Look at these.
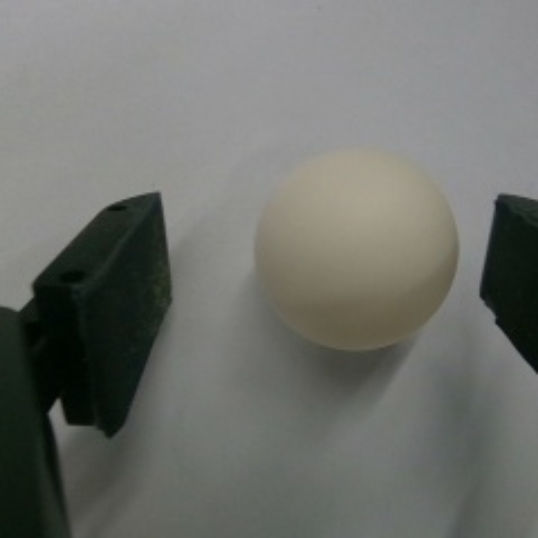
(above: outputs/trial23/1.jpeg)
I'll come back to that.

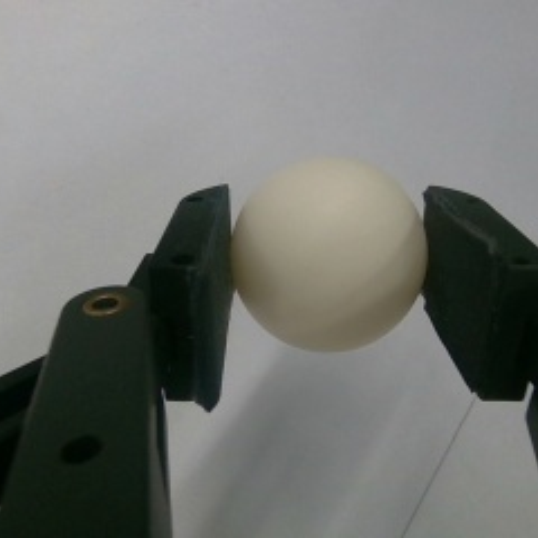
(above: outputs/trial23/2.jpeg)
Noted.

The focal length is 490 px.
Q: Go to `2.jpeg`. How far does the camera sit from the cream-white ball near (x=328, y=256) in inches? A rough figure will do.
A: 4 inches
